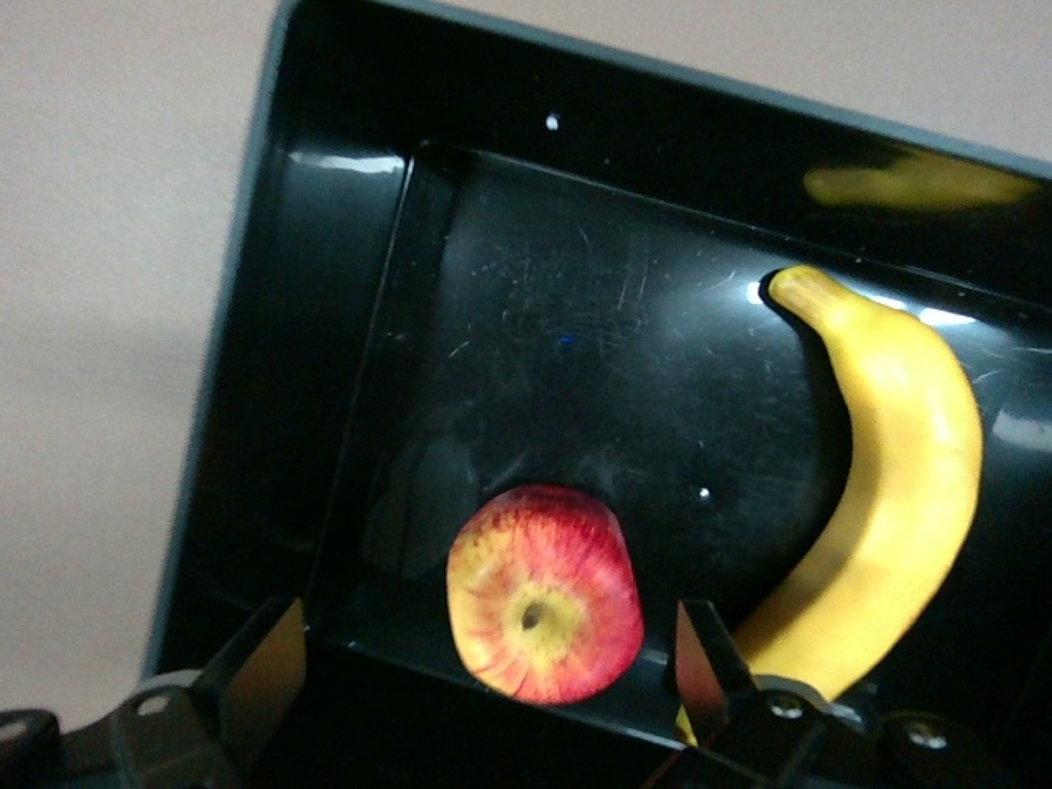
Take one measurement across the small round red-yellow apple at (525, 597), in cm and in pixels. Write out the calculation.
True size ~ 6.1 cm
Opposite edges: (448, 612), (633, 578)
Size in the image = sqrt((633 - 448)**2 + (612 - 578)**2) = 188 px
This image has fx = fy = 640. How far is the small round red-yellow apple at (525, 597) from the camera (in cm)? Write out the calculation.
Distance from the camera = focal length * true size / size in the image = 640 * 6.1 / 188 = 20.8 cm
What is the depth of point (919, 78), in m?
0.24
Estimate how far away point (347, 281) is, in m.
0.23
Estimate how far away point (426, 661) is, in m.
0.28
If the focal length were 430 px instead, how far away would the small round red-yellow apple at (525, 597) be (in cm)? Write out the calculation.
Distance from the camera = focal length * true size / size in the image = 430 * 6.1 / 188 = 14.0 cm
